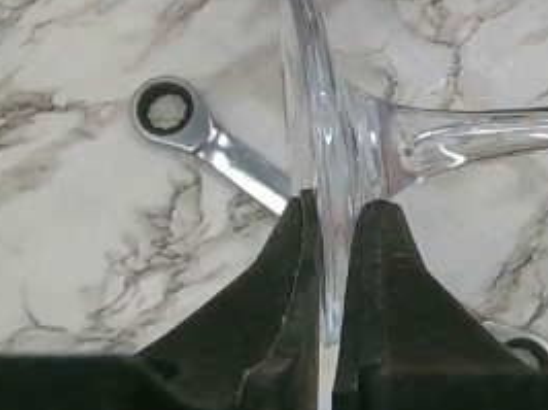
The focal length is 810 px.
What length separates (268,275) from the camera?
10.6 centimetres

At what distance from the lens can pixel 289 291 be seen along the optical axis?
10.1 centimetres

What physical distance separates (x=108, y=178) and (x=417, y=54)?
15.8cm

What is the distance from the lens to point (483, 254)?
37.0 cm

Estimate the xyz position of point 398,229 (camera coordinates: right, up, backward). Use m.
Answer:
(0.020, -0.004, -0.126)

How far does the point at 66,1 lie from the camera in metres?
0.404

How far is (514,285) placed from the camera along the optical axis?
0.366 metres

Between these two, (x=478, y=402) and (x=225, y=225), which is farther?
(x=225, y=225)

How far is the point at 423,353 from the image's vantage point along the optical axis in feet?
0.263

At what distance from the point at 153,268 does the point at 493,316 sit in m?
0.155

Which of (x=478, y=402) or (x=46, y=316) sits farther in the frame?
(x=46, y=316)

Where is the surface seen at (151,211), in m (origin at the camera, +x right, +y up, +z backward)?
(-0.055, -0.002, -0.384)

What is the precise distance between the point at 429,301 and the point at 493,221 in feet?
0.952

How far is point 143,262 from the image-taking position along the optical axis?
0.380m

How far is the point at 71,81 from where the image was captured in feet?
1.301

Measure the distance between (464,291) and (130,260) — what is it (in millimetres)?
152

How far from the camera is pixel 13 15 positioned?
0.404m

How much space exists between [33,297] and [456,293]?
0.189 m

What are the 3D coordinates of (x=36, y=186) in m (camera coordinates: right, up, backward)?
(-0.108, 0.009, -0.389)

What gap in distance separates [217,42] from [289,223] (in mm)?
279
